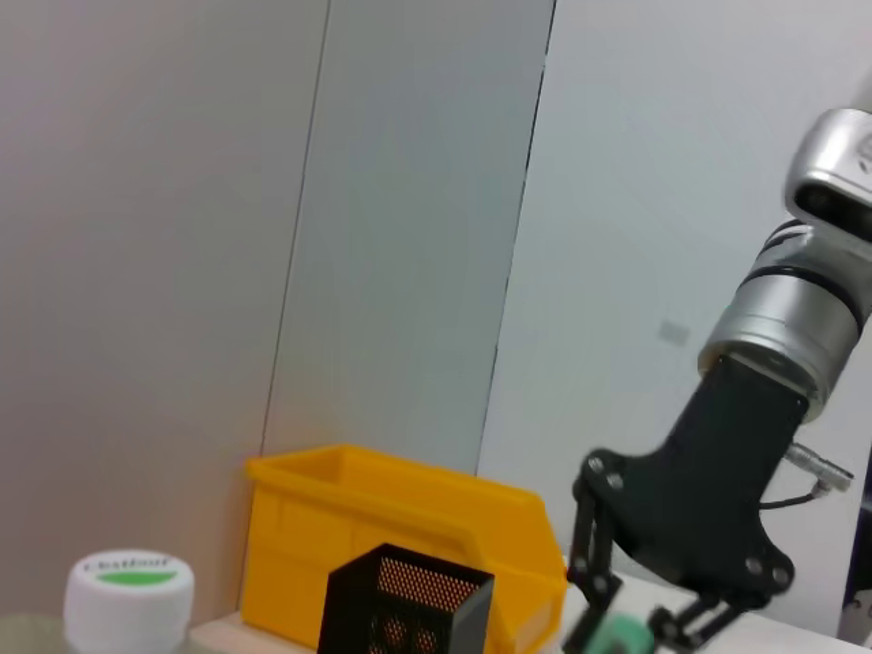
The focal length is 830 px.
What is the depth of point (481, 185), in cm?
89.1
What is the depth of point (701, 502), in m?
0.357
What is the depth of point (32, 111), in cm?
42.8
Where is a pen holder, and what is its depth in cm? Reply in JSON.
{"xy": [401, 608], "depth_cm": 42.3}
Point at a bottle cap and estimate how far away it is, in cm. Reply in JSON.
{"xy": [128, 600], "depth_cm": 20.9}
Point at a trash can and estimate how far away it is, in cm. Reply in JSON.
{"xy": [409, 519], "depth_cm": 55.0}
